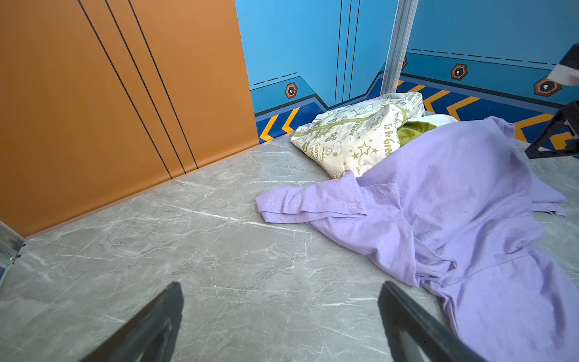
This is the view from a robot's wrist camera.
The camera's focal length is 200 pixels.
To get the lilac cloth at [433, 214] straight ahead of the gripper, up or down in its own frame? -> down
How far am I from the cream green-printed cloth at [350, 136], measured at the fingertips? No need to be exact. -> 40 cm
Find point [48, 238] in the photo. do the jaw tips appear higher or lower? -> lower
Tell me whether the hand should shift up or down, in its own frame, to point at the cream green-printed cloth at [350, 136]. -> down
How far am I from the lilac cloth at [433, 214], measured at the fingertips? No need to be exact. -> 36 cm
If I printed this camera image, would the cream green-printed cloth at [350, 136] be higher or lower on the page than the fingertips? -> higher
